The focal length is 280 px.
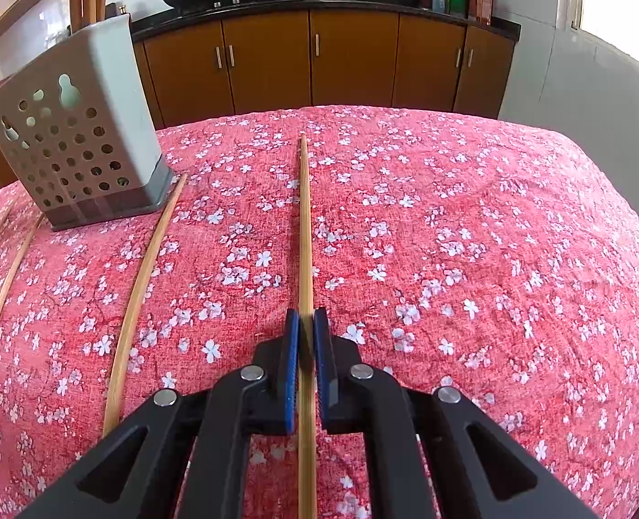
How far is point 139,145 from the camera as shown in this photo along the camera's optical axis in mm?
151

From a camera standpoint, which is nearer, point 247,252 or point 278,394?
point 278,394

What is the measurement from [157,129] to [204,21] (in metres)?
0.603

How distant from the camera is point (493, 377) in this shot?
0.108 metres

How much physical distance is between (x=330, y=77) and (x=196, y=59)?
630 millimetres

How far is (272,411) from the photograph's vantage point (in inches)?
2.54

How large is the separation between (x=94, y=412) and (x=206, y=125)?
11.12 inches

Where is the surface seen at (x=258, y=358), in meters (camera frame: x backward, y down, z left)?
(-0.087, 0.033, 0.020)

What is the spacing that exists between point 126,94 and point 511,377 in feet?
0.892

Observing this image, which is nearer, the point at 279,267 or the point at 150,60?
the point at 279,267

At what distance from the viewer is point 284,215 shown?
176 mm

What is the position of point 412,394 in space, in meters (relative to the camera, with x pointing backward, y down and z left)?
(-0.072, 0.039, -0.027)

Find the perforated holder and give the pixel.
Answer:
(74, 133)

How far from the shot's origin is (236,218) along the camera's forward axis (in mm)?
174

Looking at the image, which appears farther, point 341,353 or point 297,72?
point 297,72

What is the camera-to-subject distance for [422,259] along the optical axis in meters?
0.155

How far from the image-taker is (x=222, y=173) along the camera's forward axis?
0.677ft

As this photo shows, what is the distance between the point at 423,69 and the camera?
1.109 m
